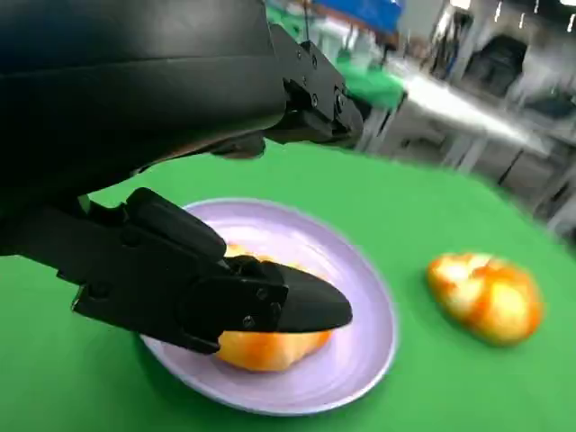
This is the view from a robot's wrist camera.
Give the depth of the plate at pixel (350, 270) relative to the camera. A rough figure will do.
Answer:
The scene depth at the plate at pixel (350, 270) is 32 centimetres.
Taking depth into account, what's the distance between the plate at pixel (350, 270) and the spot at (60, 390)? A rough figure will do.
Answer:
The segment joining the plate at pixel (350, 270) and the spot at (60, 390) has a length of 22 centimetres.
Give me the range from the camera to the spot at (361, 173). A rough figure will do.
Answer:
Looking through the camera, the spot at (361, 173) is about 56 centimetres away.
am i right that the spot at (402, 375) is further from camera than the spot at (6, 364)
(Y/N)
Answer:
Y
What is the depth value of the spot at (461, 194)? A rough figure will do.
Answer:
The spot at (461, 194) appears at a camera distance of 63 centimetres.
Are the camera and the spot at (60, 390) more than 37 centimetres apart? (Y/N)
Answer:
N
